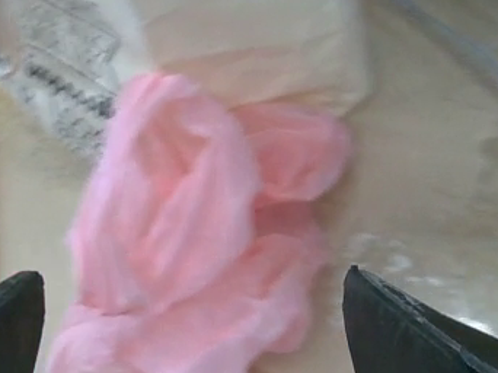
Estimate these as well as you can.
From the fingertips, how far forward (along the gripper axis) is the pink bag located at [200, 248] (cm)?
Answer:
8.7
